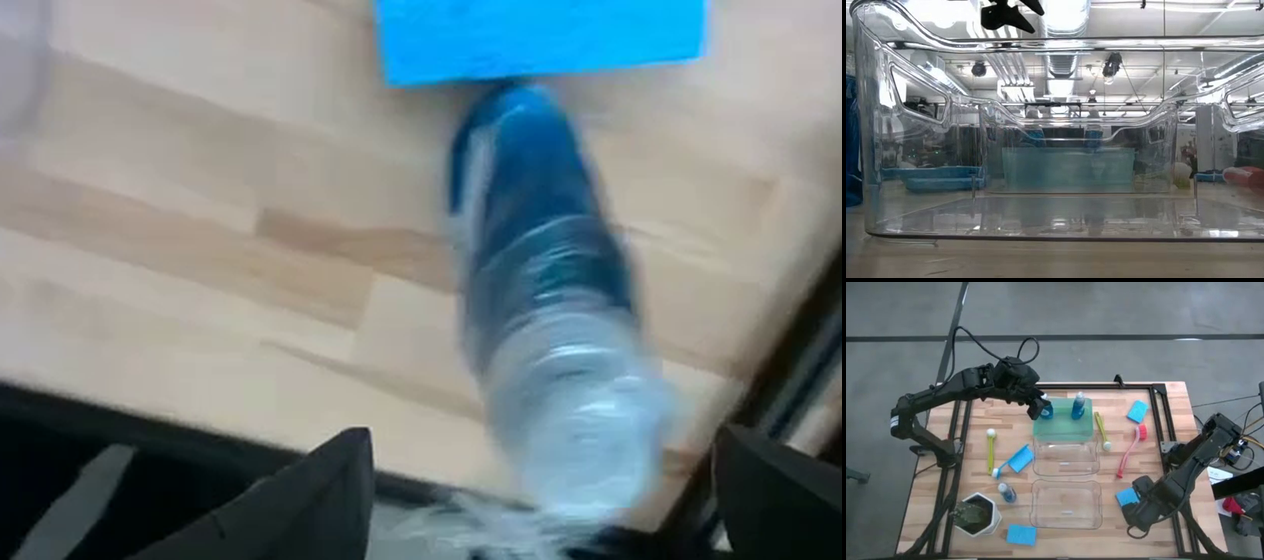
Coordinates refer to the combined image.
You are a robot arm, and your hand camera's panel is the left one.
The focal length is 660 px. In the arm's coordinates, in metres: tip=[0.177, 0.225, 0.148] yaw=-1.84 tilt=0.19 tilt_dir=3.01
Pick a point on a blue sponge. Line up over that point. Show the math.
Blue sponge: pixel (538, 29)
Where the gripper would land: (562, 462)
Offset right in the picture ≈ 0.007 m, ignoring height (the point only appears left of the landing spot because of the viewpoint)
Offset up in the picture ≈ 0.052 m
Picture right, in the arm's axes = (cos(yaw), sin(yaw)) = (cos(-1.84), sin(-1.84)) = (-0.266, -0.964)
Picture up, in the arm's axes = (-sin(yaw), cos(yaw)) = (0.964, -0.266)
Move = offset right × picture right + offset up × picture up = 0.007 × (-0.266, -0.964) + 0.052 × (0.964, -0.266) = (0.048, -0.021) m
New position = tip + move = (0.177, 0.225) + (0.048, -0.021) = (0.225, 0.204) m
Distance to move = √(0.048² + (-0.021)²) = 0.052 m
Already lined up (within 0.02 m)? 0.052 ≥ 0.02, so no
